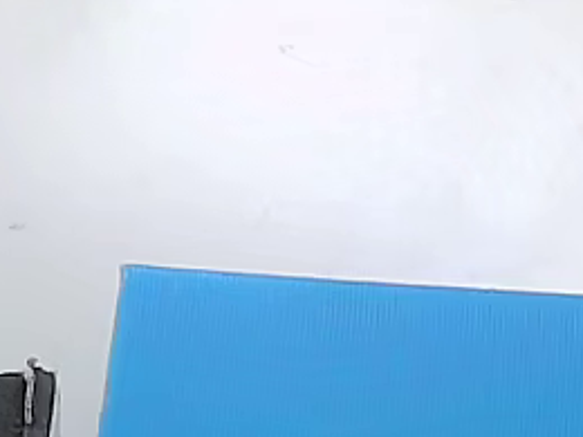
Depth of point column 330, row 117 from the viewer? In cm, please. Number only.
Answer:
16.8
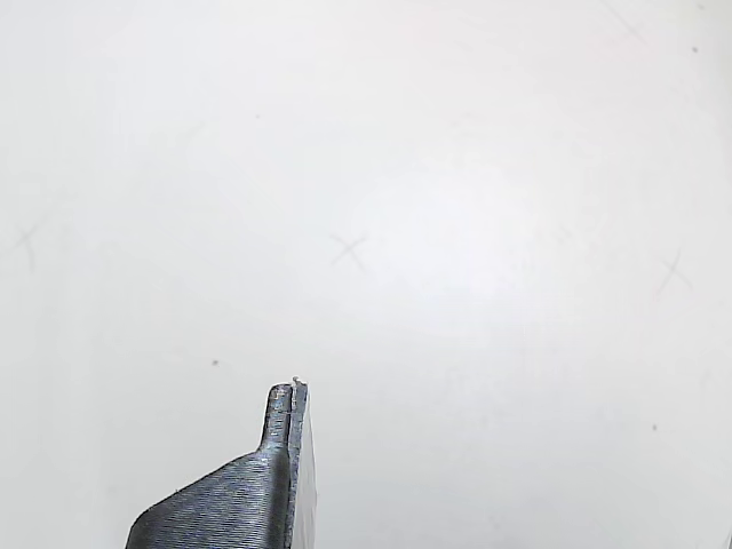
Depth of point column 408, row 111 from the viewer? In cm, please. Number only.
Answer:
26.1
